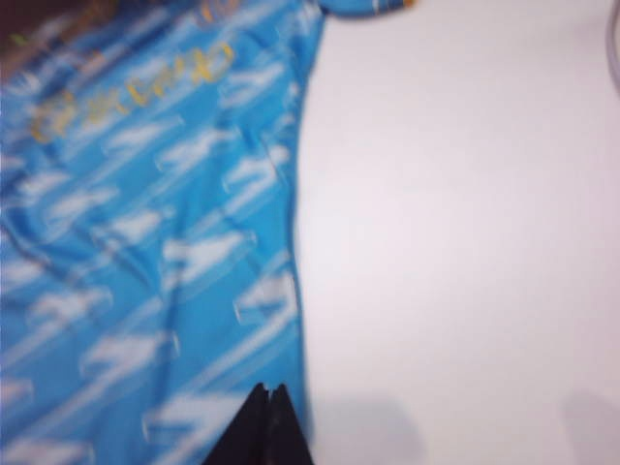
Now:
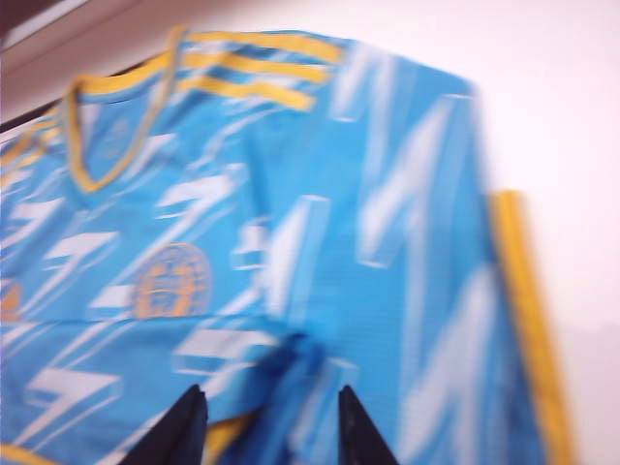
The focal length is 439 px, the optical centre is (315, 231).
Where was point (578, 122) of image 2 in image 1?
out of view
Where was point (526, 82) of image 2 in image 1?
out of view
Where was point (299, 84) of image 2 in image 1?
out of view
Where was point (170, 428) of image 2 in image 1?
on the gripper
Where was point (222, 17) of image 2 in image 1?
out of view
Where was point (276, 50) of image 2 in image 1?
out of view
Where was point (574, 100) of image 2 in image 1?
out of view
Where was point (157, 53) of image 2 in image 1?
out of view
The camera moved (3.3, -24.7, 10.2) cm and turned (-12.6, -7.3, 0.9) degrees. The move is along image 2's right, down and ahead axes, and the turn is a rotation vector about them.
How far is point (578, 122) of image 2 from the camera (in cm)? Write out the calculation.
Same point in image 1: out of view, so can't triangulate
Depth ≈ 19.5 cm
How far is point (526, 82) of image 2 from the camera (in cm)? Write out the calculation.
Same point in image 1: out of view, so can't triangulate
Depth ≈ 21.3 cm
